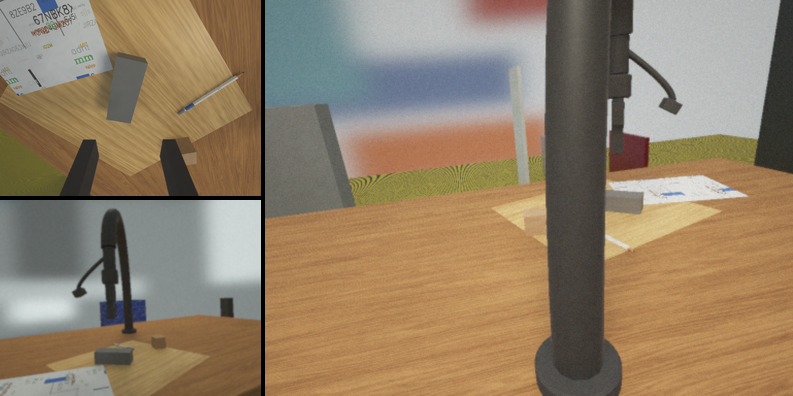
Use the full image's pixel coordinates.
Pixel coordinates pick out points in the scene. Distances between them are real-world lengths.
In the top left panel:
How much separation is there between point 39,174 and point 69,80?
2.180 metres

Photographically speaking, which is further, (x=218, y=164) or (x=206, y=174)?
(x=206, y=174)

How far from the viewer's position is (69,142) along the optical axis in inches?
12.72

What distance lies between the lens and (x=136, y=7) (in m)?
0.183

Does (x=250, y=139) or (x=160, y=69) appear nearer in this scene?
(x=160, y=69)

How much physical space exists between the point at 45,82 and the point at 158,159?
1.155 ft

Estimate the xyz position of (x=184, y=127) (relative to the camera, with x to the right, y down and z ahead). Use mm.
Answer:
(132, 73, 300)

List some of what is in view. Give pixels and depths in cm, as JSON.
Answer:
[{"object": "cube", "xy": [187, 150], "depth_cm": 28.4}, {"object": "pencil", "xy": [210, 93], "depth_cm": 24.6}, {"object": "block", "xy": [125, 87], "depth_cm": 20.2}]

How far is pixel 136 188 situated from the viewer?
44.6 cm

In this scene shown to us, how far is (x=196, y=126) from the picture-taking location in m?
0.299

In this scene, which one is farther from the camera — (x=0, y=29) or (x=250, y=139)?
(x=250, y=139)

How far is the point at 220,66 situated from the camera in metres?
0.226

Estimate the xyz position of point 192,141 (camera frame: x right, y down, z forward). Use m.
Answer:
(0.164, 0.115, 0.324)

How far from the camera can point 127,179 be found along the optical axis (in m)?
0.414

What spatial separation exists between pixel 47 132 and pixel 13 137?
9.2 centimetres

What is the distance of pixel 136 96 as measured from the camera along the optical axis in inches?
8.30

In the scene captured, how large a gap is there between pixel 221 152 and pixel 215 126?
11.0 cm

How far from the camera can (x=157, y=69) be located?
0.750ft
